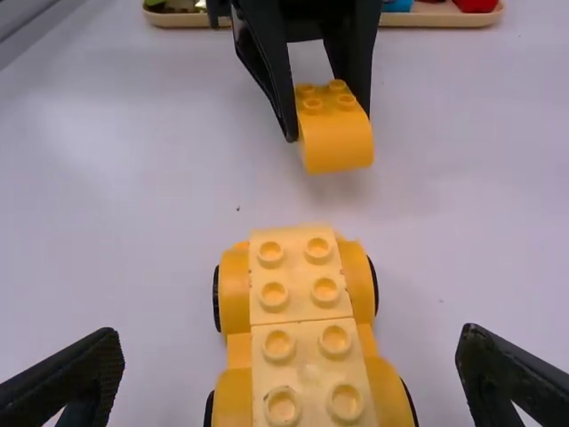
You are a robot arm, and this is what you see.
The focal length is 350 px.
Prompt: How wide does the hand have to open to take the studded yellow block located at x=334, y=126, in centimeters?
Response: roughly 3.2 cm

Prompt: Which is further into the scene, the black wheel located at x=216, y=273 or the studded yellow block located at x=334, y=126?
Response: the studded yellow block

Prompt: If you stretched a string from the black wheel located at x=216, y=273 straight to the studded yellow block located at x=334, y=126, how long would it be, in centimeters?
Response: roughly 8.3 cm

